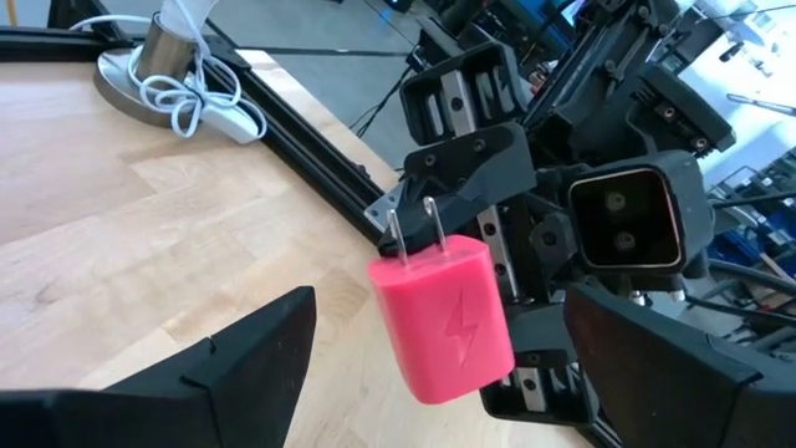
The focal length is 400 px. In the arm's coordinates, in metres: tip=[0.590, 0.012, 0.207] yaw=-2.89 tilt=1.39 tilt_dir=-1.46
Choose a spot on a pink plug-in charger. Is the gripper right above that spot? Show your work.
Pink plug-in charger: at (435, 285)
Spot straight below the gripper: (437, 299)
Gap right in the picture ≈ -0.001 m
Gap up in the picture ≈ 0.003 m
Picture right, in the arm's axes = (cos(yaw), sin(yaw)) = (cos(-2.89), sin(-2.89)) = (-0.969, -0.249)
Picture up, in the arm's axes = (-sin(yaw), cos(yaw)) = (0.249, -0.969)
Move = gap right × picture right + gap up × picture up = -0.001 × (-0.969, -0.249) + 0.003 × (0.249, -0.969) = (0.002, -0.003) m
New position = tip + move = (0.590, 0.012) + (0.002, -0.003) = (0.592, 0.009) m
Length of the move = √(0.002² + (-0.003)²) = 0.004 m
Lined up (within 0.02 m)? 0.004 < 0.02, so yes
